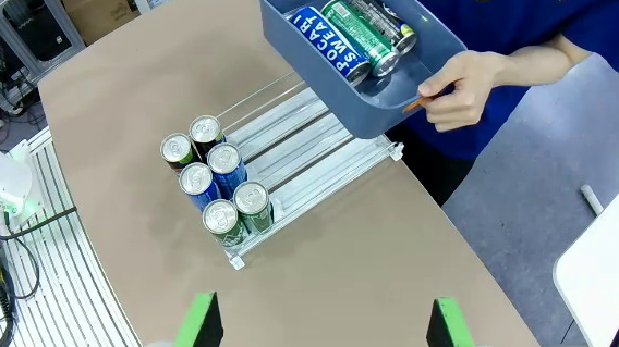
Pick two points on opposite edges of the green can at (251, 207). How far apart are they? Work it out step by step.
True size ≈ 4.6 cm
Endpoints: (240, 213), (268, 199)
Size in pixels = sqrt((268 - 240)^2 + (213 - 199)^2) = 31 px
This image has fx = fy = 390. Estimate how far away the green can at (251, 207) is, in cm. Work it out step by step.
Depth = focal length * true size / size in pixels = 390 * 4.6 / 31 = 57.9 cm
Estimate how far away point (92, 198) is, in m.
0.702
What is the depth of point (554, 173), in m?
1.753
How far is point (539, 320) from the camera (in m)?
1.520
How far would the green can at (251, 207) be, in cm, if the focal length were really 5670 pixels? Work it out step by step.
Depth = focal length * true size / size in pixels = 5670 * 4.6 / 31 = 841.4 cm
